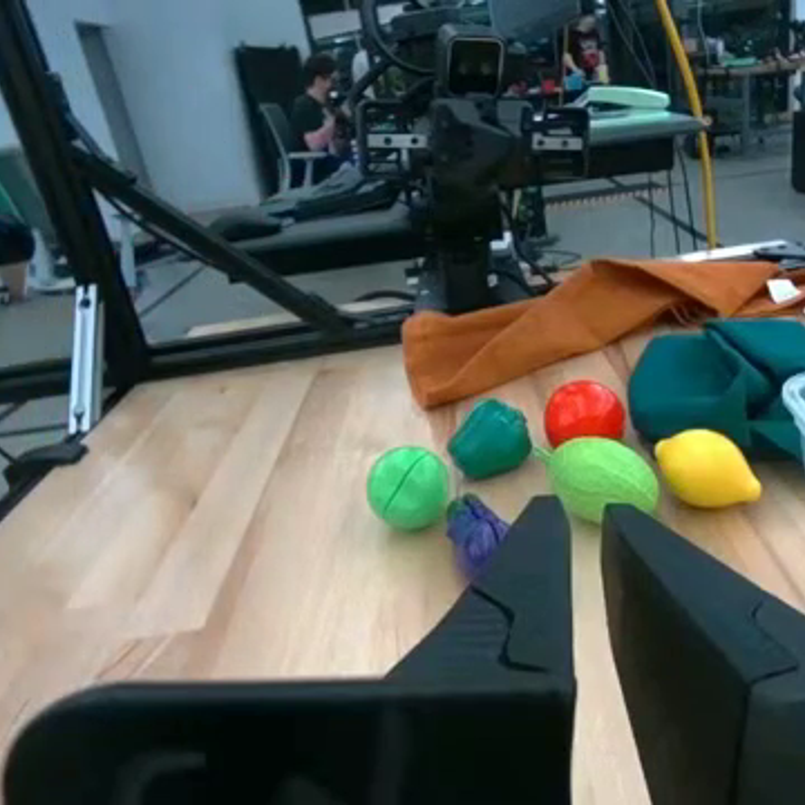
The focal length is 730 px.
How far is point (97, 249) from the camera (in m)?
0.70
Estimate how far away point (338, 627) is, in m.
0.37
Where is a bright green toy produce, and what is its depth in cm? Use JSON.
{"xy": [408, 484], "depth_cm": 41.9}
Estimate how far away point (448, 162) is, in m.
0.54
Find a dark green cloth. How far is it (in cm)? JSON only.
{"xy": [741, 365], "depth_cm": 45.6}
